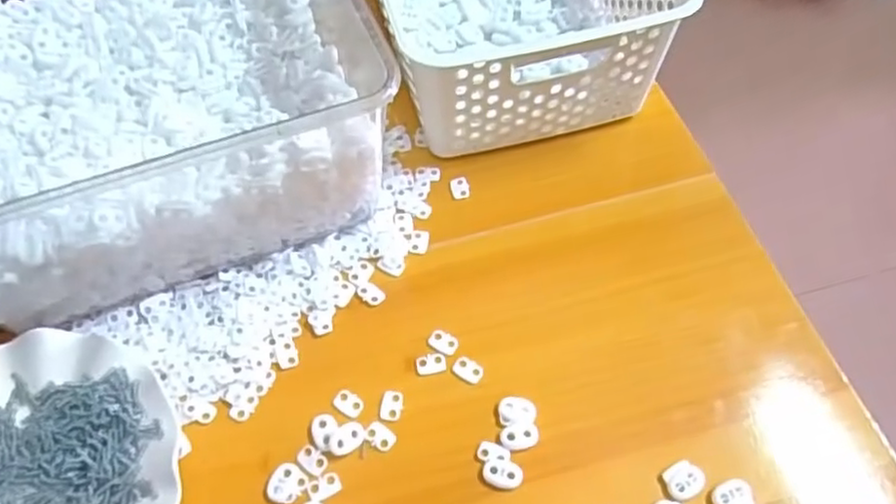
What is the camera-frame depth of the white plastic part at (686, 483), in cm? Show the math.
Edge pixels: (665, 490), (703, 471)
Real span across the view ~ 2.4 cm
Span in pixels = sqrt((703 - 665)**2 + (490 - 471)**2) = 42 px
Focal length ~ 690 px
Distance = focal length * real span / span in pixels = 690 * 2.4 / 42 = 39.4 cm
